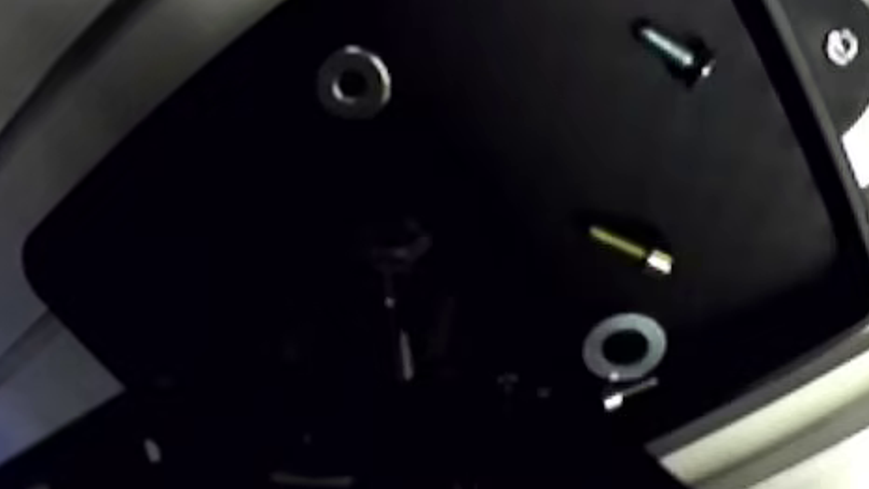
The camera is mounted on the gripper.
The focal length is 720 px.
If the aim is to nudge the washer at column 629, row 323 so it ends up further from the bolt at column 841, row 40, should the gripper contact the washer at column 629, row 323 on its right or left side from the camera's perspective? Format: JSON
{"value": "right"}
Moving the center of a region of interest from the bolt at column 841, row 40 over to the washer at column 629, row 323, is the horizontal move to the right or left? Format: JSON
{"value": "left"}
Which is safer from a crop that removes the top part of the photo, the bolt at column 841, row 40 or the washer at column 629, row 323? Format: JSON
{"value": "the washer"}
